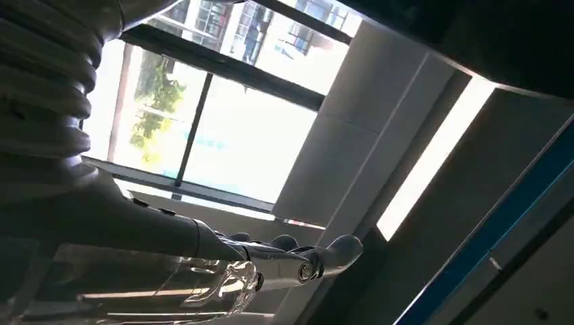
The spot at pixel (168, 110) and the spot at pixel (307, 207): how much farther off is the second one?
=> By about 0.57m.
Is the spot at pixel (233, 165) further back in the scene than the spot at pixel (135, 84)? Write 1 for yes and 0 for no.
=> 1
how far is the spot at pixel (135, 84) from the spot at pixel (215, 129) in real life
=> Approximately 0.79m.
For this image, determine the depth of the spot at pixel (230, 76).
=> Around 2.62m.
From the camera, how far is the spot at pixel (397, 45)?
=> Estimated at 2.54m.
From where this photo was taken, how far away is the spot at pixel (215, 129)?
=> Maybe 2.86m.
